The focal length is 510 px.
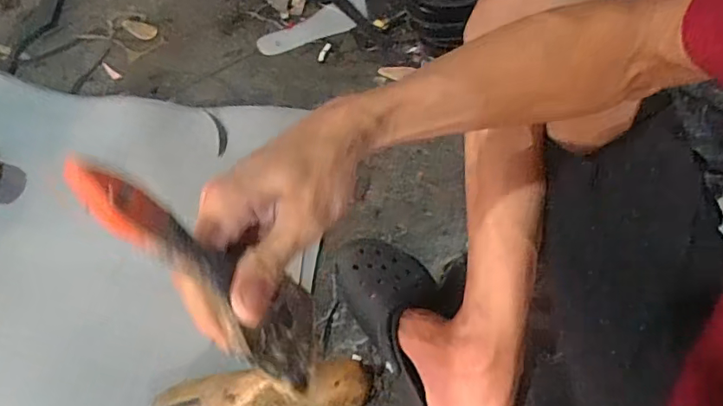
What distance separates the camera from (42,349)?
0.655 metres

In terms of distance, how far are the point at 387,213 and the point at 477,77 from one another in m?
0.401

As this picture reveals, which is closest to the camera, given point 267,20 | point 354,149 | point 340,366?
point 354,149

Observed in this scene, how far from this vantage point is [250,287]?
0.850 feet

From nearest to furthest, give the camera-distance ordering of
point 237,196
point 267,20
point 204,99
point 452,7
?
point 237,196 < point 452,7 < point 204,99 < point 267,20

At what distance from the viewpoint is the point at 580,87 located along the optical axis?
372mm

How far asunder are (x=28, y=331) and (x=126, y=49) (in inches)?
19.39

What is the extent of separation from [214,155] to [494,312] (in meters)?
0.452

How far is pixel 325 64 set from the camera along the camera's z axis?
0.870 meters

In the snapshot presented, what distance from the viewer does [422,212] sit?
2.419 feet

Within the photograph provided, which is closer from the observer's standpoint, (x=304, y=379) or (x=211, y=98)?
(x=304, y=379)

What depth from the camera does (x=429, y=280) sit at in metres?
0.645

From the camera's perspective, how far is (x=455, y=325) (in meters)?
0.529

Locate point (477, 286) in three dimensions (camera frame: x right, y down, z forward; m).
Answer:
(0.113, 0.081, 0.529)

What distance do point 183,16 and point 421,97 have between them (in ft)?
2.349

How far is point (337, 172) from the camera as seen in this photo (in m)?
0.306

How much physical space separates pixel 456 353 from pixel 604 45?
1.005 feet

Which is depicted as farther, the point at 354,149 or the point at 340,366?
the point at 340,366

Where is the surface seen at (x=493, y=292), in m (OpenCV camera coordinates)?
(0.125, 0.084, 0.513)

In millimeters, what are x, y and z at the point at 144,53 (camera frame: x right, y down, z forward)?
(-389, -268, 852)

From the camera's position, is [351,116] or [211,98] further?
[211,98]

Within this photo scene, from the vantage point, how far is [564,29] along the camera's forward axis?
35.4cm

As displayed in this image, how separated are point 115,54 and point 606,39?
2.615 ft
